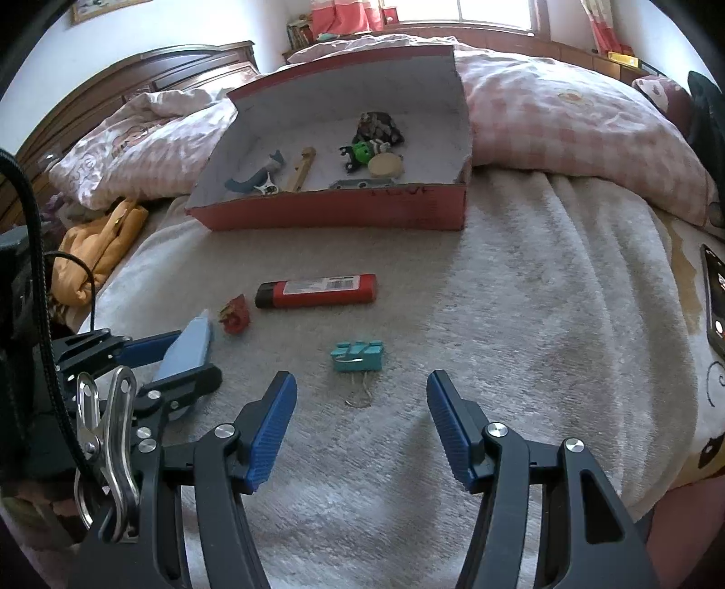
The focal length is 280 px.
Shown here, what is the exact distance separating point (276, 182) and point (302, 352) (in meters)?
0.207

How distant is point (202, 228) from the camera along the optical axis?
0.976 feet

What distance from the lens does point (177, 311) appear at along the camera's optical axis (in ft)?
0.684

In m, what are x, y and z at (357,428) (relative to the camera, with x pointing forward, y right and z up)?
(0.125, -0.002, -0.060)

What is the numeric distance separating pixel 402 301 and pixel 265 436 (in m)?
0.115

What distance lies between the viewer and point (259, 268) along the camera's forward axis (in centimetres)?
21.6

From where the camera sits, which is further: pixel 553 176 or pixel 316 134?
pixel 316 134

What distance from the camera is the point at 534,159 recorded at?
0.213 meters

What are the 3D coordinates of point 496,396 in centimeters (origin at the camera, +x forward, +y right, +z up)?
(12.3, 6.7, -4.6)

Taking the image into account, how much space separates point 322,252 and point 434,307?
0.099 m

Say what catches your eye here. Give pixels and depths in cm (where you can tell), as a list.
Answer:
- teal binder clip (358,357): 14.0 cm
- orange cloth (100,245)

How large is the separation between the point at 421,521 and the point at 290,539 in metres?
0.061

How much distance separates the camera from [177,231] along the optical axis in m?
0.313

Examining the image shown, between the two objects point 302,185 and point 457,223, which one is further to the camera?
point 302,185

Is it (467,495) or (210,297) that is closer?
(467,495)

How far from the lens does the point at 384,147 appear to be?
235 mm

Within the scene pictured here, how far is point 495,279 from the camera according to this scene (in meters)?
0.165

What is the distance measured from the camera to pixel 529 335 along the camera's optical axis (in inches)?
5.39
